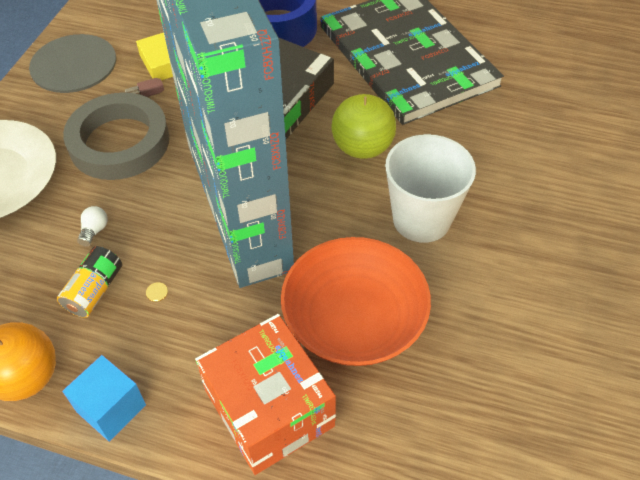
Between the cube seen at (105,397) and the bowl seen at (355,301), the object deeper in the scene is the bowl.
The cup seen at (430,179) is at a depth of 30 inches.
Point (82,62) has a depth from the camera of 36 inches.
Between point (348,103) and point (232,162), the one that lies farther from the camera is point (348,103).
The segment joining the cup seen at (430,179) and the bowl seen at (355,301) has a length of 6 inches.
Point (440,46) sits 35 inches from the camera.
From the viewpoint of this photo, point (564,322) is 27 inches away.
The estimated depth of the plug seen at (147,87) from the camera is 34 inches.
